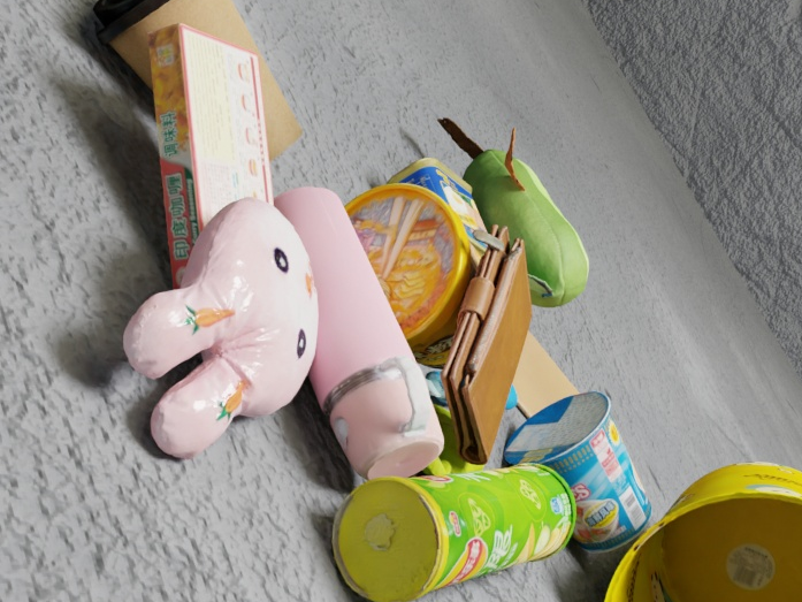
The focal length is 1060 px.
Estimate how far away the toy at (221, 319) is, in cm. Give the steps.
Edges: (216, 213), (216, 440)
Real size across the view ≈ 12.2 cm
Size in pixels = 440 − 213 = 227 px
Distance = focal length × real size / size in pixels = 1060 × 12.2 / 227 = 57.0 cm
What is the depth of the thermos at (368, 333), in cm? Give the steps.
Edges: (280, 195), (412, 475)
Real size across the view ≈ 19.5 cm
Size in pixels = √((412 − 280)² + (475 − 195)²) = 310 px
Distance = focal length × real size / size in pixels = 1060 × 19.5 / 310 = 66.7 cm
